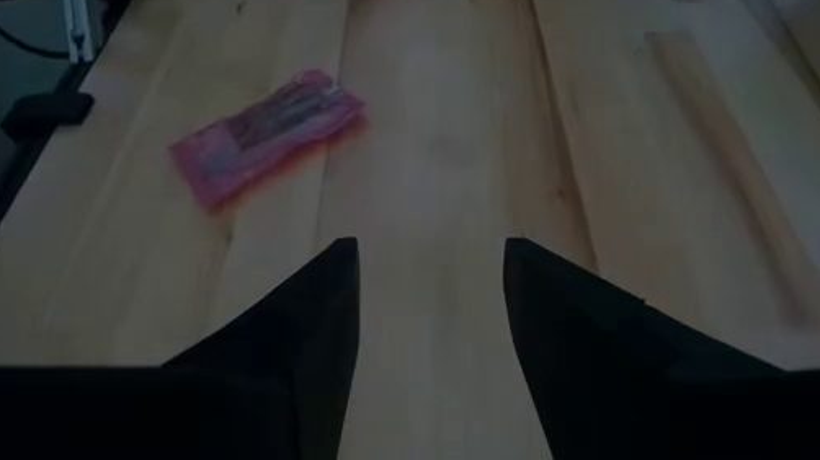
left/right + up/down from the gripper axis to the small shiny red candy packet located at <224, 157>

4 inches to the left; 2 inches down

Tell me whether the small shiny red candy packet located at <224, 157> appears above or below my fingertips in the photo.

above

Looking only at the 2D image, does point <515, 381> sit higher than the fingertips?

no

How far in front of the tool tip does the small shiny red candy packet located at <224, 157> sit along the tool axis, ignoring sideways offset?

8 inches

